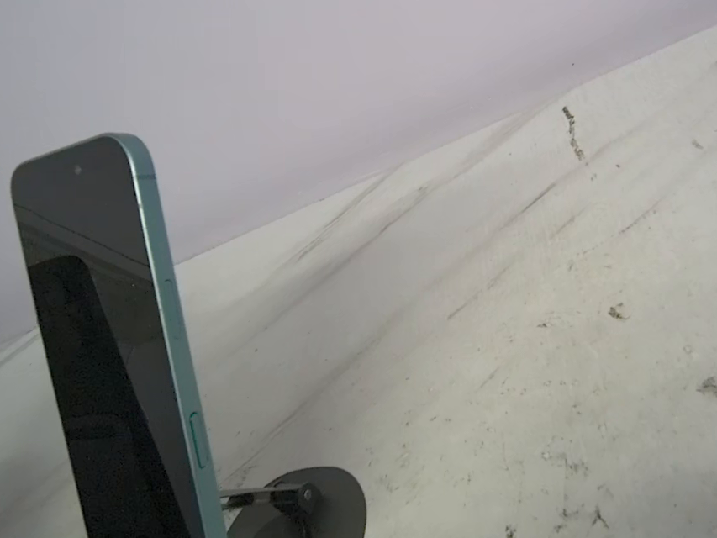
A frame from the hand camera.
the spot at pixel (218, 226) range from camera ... 58.5 centimetres
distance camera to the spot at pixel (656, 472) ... 19.4 centimetres
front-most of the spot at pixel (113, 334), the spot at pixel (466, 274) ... The spot at pixel (113, 334)
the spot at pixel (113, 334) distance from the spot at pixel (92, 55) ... 36.1 centimetres
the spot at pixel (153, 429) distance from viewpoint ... 20.5 centimetres
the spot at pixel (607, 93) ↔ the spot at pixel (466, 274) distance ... 17.4 centimetres
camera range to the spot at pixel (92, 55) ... 49.8 centimetres
